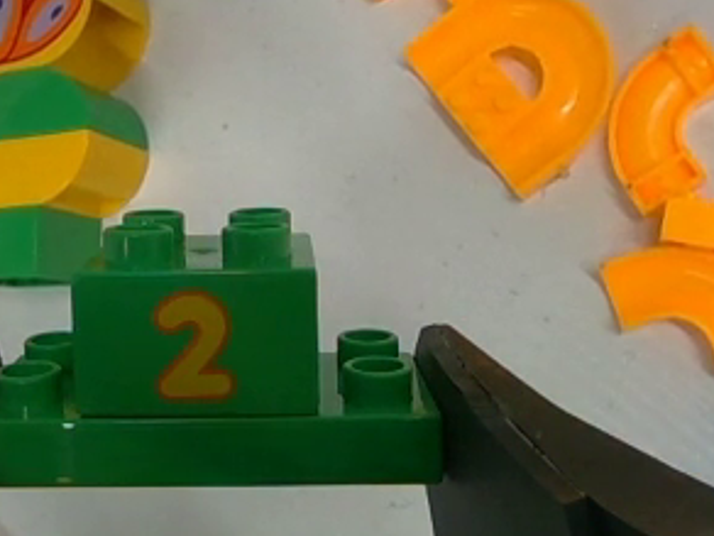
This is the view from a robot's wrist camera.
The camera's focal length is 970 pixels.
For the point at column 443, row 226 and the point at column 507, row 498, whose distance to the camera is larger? the point at column 443, row 226
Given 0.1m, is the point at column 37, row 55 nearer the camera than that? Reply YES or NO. NO
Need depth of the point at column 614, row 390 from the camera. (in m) 0.232m
